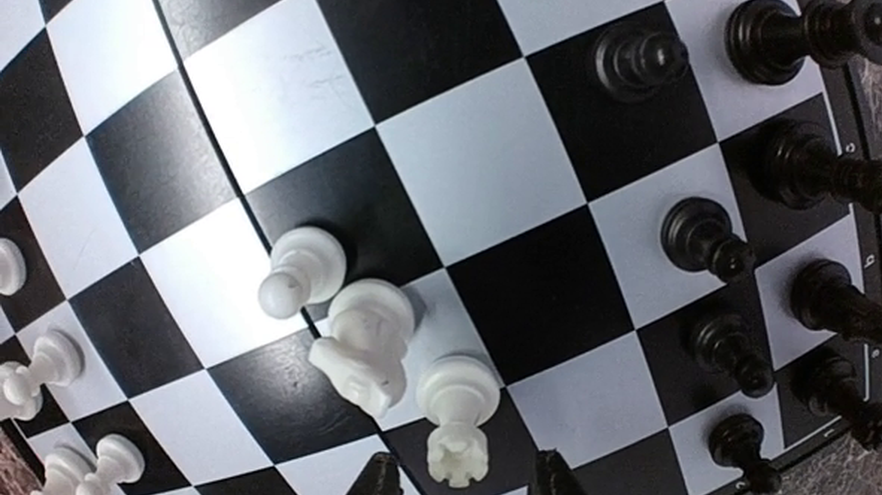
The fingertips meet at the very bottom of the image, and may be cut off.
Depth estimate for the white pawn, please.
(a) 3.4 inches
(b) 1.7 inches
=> a
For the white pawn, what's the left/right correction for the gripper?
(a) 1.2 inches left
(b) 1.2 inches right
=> a
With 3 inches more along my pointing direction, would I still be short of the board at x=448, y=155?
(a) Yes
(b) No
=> b
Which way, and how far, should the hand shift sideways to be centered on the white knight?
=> 0.7 inches left.
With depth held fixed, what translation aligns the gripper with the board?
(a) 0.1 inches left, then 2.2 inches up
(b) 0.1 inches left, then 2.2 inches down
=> a
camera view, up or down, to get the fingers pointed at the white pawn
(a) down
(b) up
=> b
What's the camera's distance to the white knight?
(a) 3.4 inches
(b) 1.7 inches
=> a
